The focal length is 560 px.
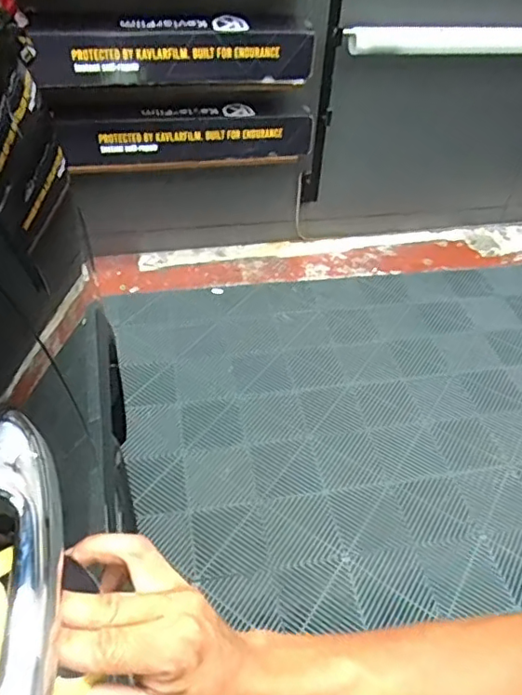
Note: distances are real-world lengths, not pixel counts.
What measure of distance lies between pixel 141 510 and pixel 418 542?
2.468 ft

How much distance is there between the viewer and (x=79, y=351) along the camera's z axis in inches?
38.62

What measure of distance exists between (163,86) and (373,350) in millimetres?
1154

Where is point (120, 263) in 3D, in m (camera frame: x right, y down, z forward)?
(-0.574, -0.343, 2.259)

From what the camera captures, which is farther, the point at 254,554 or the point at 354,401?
the point at 354,401

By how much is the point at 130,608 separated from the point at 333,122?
1.956m

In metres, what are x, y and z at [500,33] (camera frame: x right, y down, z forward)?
(0.833, -1.093, 1.899)

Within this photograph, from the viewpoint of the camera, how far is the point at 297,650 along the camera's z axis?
14.61 inches

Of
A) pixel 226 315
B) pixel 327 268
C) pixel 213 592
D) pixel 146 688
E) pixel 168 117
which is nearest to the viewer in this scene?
pixel 146 688

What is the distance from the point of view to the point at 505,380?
1.985m

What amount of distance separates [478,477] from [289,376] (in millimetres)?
671

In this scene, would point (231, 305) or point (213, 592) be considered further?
point (231, 305)

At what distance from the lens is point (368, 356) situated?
2044mm

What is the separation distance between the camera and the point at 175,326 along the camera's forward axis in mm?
1994

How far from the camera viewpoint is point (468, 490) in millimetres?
1637

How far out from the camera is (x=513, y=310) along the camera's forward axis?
7.196ft

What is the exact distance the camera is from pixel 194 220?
2.318m

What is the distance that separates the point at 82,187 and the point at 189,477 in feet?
4.102

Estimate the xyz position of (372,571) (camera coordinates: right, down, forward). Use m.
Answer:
(0.292, 0.585, 1.470)

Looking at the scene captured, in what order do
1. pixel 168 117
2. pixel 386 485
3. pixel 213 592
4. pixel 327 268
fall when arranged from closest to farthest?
pixel 213 592 < pixel 386 485 < pixel 168 117 < pixel 327 268

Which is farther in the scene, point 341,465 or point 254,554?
point 341,465

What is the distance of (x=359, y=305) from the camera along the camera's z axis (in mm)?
2171

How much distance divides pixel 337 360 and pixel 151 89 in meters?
1.091
